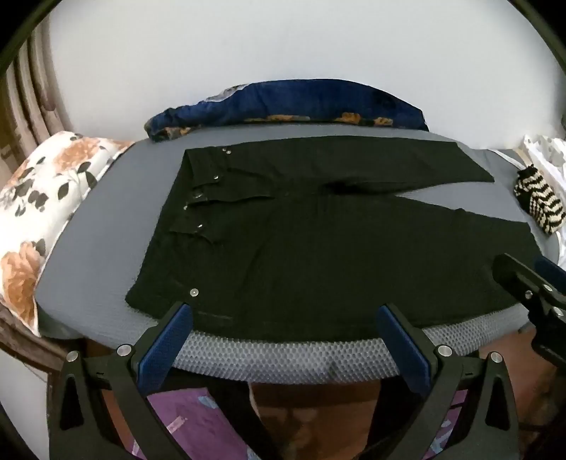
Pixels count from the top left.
Range to the grey honeycomb-textured mat at [283, 357] (metres)?
About 0.188 m
Find the distance between the spot at [426, 323] and the camera. Answer in metres.
About 0.187 m
Depth check: is the spot at [119, 337] in front of the blue floral blanket at [283, 105] from the camera's point of view? Write 1 for yes and 0 for no.
1
Could you work out the distance between the blue floral blanket at [283, 105] and the grey honeycomb-textured mat at [283, 357] (metres)?
About 0.531 m
